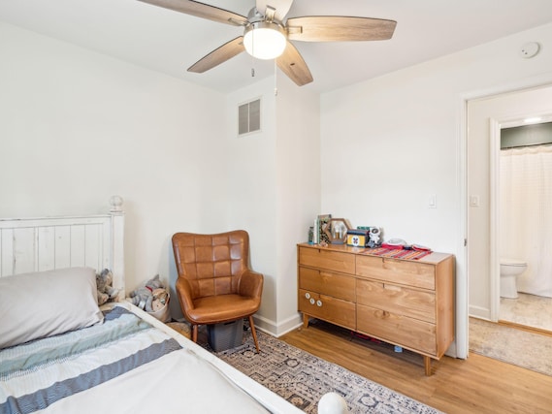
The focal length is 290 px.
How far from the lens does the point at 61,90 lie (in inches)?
89.4

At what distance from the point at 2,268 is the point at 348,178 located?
285 cm

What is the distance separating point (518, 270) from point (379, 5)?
3.56m

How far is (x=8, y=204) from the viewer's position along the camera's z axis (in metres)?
2.05

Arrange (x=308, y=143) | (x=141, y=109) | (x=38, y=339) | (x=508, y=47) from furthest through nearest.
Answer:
(x=308, y=143), (x=141, y=109), (x=508, y=47), (x=38, y=339)

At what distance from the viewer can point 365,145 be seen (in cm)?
292

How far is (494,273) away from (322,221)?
1901mm

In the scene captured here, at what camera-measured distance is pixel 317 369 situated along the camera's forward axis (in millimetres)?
2182

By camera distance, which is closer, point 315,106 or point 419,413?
point 419,413

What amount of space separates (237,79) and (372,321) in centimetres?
257

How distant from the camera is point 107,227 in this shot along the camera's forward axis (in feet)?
7.64

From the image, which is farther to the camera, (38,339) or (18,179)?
(18,179)

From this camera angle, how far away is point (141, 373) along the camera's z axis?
3.73 ft

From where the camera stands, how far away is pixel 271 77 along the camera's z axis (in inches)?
111

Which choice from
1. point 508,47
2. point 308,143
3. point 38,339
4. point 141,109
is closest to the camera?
point 38,339

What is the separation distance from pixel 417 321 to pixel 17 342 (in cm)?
242

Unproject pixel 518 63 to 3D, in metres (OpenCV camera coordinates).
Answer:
(1.76, -1.04, 2.03)

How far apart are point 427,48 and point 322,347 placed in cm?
263

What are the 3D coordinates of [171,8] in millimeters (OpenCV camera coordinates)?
(-473, -904, 1342)

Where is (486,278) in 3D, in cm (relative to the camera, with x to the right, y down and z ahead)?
(226, 77, 301)

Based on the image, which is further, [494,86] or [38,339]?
[494,86]

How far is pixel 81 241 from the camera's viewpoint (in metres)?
2.21

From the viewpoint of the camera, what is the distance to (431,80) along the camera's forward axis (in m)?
2.46
